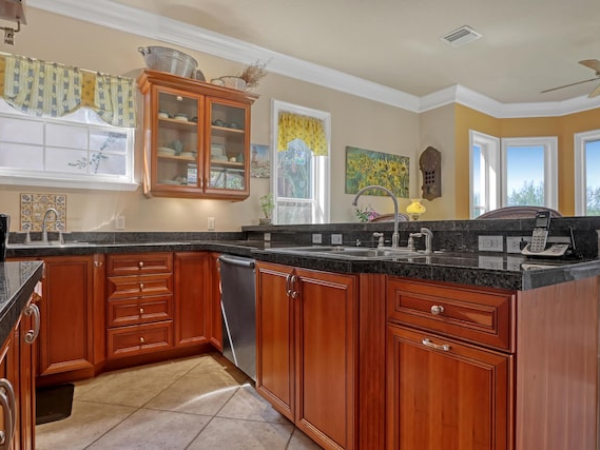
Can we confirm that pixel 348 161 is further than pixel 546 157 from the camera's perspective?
No

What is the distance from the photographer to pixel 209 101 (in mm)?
3279

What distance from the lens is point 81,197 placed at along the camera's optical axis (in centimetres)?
304

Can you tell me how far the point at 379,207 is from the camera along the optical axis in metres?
4.95

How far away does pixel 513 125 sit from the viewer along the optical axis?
5643mm

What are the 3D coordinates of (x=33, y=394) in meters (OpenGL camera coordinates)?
(-0.86, -0.55, -1.25)

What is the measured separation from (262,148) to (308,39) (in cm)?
114

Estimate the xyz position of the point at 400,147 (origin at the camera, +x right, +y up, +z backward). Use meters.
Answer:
(1.37, 1.07, -5.17)

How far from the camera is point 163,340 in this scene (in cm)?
277

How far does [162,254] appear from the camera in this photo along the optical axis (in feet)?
9.03

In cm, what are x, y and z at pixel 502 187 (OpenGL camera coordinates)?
(301, 56, -559)

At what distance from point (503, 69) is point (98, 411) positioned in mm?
5063

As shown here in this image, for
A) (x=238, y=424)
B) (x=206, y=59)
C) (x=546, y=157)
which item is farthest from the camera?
(x=546, y=157)

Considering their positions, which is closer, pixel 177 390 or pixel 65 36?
pixel 177 390

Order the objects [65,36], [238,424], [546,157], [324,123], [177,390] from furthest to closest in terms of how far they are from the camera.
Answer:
[546,157], [324,123], [65,36], [177,390], [238,424]

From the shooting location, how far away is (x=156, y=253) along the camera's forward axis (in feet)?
8.94

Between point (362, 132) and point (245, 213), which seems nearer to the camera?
point (245, 213)

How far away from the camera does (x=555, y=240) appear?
148 centimetres

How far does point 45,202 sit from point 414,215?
400 cm

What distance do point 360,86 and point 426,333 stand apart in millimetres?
4052

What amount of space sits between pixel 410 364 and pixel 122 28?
11.1ft

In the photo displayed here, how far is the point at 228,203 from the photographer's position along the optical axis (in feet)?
12.2

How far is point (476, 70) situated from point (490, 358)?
431cm
